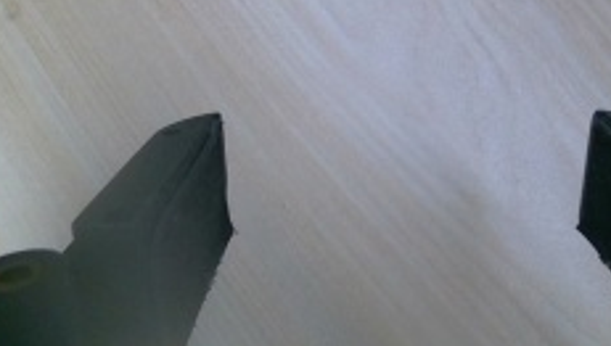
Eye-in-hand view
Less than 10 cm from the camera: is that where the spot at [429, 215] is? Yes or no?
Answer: No
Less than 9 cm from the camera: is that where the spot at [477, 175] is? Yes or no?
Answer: No
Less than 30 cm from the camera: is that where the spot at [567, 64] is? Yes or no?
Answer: Yes
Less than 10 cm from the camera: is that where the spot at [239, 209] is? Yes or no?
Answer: No
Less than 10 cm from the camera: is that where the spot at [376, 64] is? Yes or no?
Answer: No
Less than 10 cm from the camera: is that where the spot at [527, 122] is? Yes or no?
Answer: No
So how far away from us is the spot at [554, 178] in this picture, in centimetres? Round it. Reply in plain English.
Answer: Around 16 cm.
